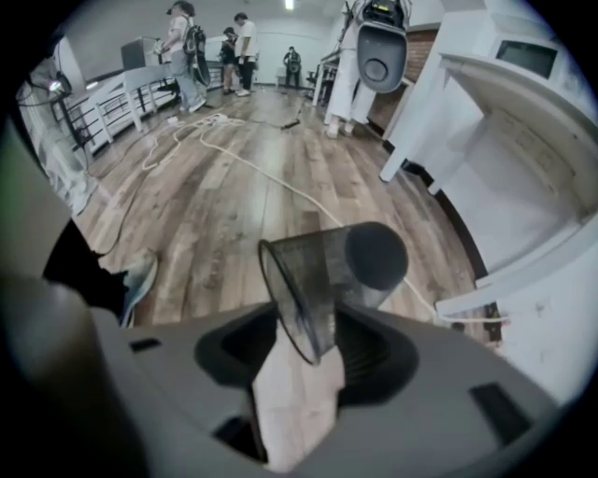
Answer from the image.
At which pixel can you see the floor, and how far away, in millimeters?
=> (216, 216), 439 mm
